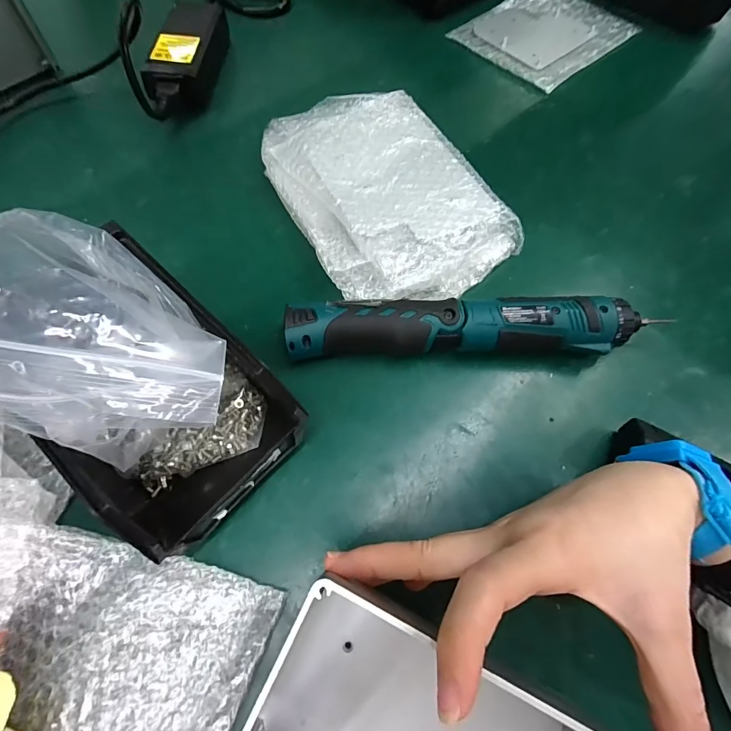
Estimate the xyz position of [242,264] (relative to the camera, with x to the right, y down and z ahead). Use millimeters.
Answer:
(-108, -88, 332)

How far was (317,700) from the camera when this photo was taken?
203 millimetres

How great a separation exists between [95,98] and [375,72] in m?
0.32

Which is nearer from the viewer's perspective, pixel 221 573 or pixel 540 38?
pixel 221 573

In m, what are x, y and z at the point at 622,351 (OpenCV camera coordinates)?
(0.201, -0.011, 0.303)

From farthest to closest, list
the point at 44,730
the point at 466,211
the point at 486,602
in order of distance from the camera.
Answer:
1. the point at 466,211
2. the point at 44,730
3. the point at 486,602

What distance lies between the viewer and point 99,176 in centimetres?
35.6

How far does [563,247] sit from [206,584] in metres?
0.38

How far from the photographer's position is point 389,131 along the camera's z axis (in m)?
0.36

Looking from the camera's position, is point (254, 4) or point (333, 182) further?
point (254, 4)

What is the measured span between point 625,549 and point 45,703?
0.29 meters

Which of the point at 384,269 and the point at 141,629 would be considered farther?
the point at 384,269

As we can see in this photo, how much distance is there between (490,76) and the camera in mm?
454

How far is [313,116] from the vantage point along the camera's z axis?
381 millimetres

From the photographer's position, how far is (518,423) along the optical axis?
279mm

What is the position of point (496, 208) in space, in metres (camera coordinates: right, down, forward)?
(0.114, -0.137, 0.334)

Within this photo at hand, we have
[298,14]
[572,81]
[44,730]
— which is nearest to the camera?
[44,730]

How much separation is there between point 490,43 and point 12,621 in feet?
2.25

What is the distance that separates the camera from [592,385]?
29.4 cm

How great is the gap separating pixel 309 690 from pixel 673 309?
15.21 inches

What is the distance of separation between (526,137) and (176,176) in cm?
36.1

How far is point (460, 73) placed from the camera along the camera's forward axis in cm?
45.7

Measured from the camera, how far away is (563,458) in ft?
0.89
